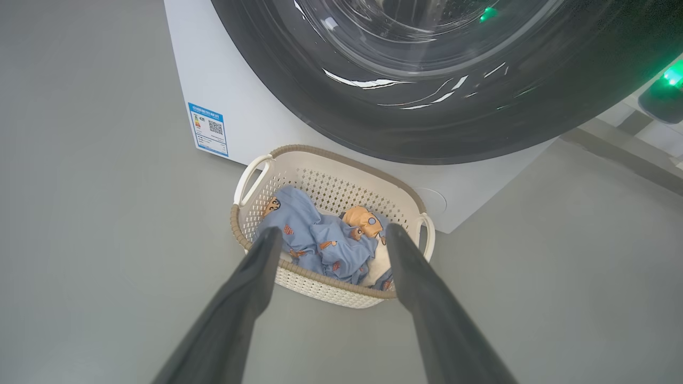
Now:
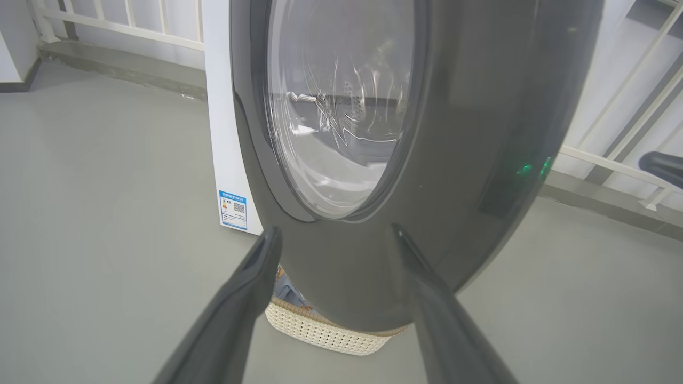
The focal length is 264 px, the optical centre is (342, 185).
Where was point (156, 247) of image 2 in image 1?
[116, 171]
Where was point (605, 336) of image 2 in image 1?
[616, 298]
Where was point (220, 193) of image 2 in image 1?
[189, 106]
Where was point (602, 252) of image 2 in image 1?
[623, 208]
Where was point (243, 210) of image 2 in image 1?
[221, 131]
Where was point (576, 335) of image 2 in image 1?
[587, 295]
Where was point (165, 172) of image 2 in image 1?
[131, 80]
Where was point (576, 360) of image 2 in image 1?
[584, 322]
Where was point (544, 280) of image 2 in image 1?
[561, 235]
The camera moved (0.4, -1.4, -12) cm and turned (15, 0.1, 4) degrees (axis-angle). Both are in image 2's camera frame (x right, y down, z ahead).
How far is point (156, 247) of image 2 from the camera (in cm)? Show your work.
Same point in image 1: (116, 171)
Lens distortion: too large to triangulate
Estimated depth ≈ 57.2 cm
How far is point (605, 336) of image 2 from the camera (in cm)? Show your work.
Same point in image 1: (616, 298)
Lens distortion: too large to triangulate
Estimated depth ≈ 64.0 cm
